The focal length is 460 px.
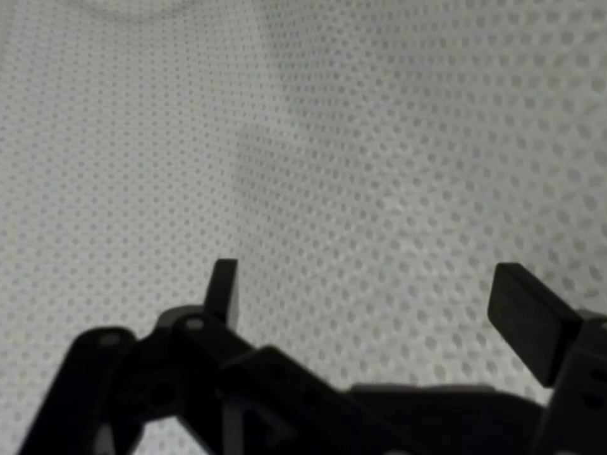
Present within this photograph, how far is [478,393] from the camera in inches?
3.80

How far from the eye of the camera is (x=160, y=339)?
4.44 inches

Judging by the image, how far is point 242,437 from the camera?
97 millimetres

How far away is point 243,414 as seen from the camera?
0.302 ft

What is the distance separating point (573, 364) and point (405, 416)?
37 mm

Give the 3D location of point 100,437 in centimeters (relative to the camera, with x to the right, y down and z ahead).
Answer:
(-3.6, 3.7, 7.9)

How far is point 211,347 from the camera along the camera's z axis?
0.10m

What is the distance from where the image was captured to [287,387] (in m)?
0.09

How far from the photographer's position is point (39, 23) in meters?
0.34

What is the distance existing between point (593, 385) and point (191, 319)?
0.09 meters

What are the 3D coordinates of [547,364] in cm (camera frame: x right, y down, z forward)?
(6.7, 3.8, 13.2)

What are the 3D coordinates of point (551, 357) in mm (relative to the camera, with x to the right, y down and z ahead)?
(68, 36, 131)

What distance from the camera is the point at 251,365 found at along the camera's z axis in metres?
0.09

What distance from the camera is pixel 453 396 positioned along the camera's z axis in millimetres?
95

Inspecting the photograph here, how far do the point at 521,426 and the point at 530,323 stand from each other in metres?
0.06
